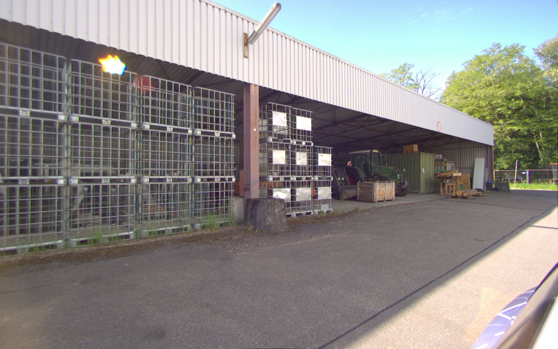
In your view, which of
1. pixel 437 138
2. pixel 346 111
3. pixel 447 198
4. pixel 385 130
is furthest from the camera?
pixel 437 138

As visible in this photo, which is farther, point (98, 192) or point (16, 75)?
point (98, 192)

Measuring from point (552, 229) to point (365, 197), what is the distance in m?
7.38

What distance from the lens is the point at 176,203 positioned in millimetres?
8196

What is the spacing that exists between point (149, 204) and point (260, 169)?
11.7 ft

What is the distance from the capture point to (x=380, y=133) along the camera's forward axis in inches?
1025

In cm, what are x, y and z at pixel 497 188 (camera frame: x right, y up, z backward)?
(1924, -148, -2491)

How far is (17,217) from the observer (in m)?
5.64

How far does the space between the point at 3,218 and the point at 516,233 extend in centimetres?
1114

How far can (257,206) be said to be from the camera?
7434mm

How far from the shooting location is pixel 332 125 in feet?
71.3

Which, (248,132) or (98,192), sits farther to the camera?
(248,132)

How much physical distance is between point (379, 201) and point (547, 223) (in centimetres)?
636

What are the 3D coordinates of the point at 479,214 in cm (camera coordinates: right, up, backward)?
(715, -144, -1007)

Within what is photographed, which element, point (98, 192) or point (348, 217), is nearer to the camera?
point (98, 192)

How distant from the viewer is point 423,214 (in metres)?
10.3

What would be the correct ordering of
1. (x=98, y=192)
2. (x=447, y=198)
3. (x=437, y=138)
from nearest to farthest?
1. (x=98, y=192)
2. (x=447, y=198)
3. (x=437, y=138)

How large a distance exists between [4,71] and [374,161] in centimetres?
1691

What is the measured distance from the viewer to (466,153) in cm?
2728

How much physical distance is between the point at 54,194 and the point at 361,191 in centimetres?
1241

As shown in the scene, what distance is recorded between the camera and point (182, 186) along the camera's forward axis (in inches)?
325

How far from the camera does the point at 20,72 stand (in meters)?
4.99

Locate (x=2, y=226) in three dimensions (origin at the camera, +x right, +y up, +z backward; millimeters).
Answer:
(-5369, -1057, -5675)
